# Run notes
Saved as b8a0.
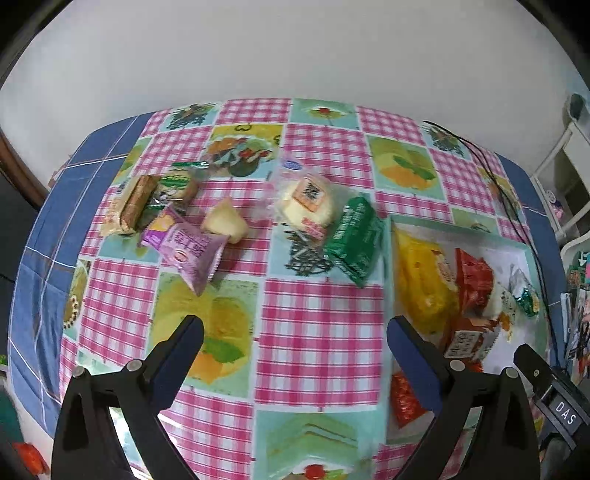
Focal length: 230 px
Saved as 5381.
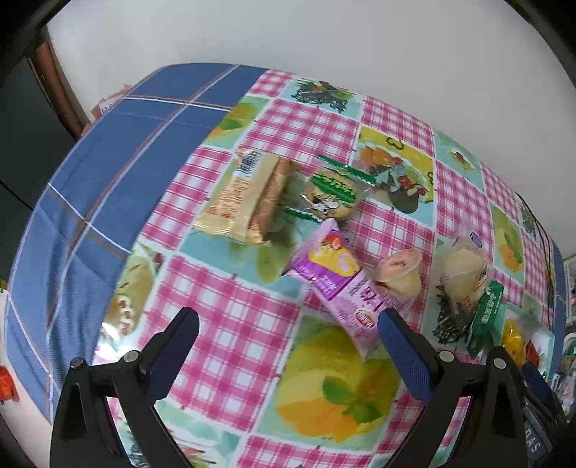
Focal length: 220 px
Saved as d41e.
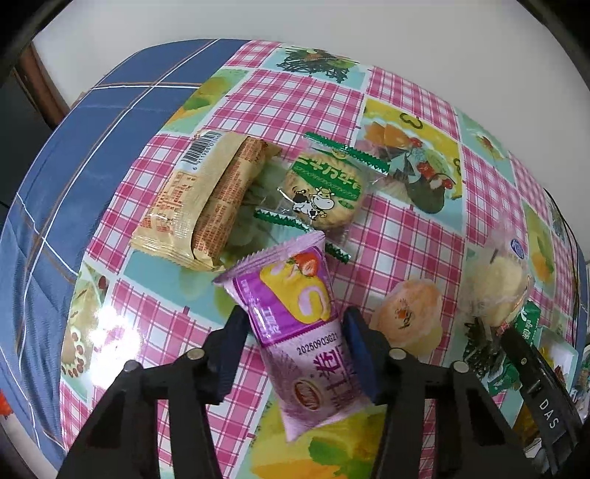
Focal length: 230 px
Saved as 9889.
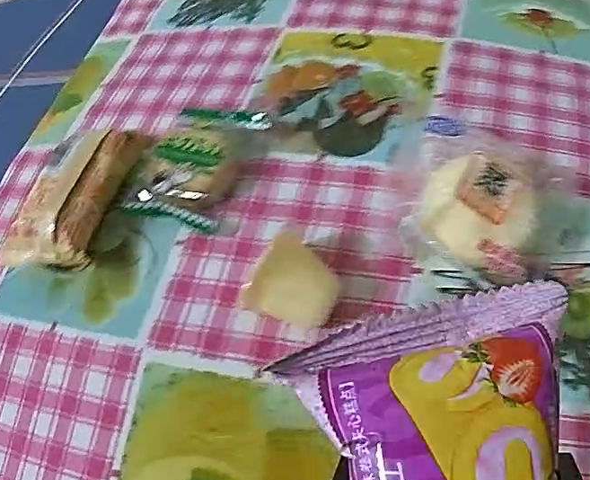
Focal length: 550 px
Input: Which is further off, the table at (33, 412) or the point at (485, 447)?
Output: the table at (33, 412)
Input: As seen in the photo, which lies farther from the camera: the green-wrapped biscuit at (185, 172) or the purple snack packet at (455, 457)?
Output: the green-wrapped biscuit
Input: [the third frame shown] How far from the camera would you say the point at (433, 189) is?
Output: 16.2 centimeters
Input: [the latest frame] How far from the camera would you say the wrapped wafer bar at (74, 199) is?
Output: 28.6 centimeters
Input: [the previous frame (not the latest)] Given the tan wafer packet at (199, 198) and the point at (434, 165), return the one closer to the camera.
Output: the tan wafer packet at (199, 198)
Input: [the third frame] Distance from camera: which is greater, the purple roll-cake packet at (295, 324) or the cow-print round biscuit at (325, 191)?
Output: the cow-print round biscuit
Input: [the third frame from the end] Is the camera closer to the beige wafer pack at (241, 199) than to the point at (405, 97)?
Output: yes
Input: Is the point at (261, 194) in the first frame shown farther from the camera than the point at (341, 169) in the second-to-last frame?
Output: yes
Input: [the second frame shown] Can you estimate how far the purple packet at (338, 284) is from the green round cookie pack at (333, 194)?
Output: 8.6 centimeters
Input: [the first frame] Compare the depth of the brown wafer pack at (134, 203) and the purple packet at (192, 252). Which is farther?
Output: the brown wafer pack
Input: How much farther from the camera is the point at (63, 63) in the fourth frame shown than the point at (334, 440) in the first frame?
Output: 27.3 centimeters
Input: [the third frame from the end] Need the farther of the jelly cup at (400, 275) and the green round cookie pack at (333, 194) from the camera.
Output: the green round cookie pack
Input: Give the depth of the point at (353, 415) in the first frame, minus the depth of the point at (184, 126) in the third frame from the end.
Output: -7.4 centimeters
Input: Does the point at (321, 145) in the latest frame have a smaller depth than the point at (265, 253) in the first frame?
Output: no
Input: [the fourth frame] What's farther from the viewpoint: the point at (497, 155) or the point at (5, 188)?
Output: the point at (5, 188)
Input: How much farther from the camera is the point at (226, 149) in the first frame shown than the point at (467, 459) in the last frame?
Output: 21.0 centimeters
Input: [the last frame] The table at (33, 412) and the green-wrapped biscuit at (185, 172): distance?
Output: 14.8 centimeters
